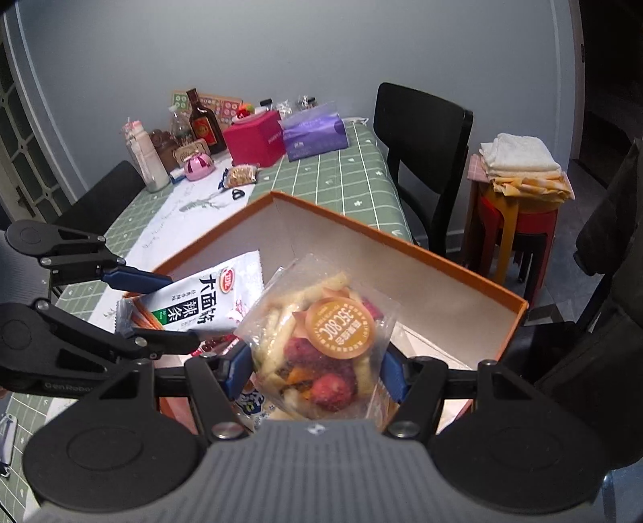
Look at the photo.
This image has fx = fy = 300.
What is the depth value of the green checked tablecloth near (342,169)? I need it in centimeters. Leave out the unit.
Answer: 58.5
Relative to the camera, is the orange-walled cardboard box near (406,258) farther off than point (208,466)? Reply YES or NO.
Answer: YES
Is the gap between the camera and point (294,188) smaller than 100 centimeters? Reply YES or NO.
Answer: YES
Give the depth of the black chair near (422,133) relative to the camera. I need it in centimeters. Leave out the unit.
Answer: 53.3
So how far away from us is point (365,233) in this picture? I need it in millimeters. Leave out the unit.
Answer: 249
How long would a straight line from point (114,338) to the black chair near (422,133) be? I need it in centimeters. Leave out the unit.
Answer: 60.0
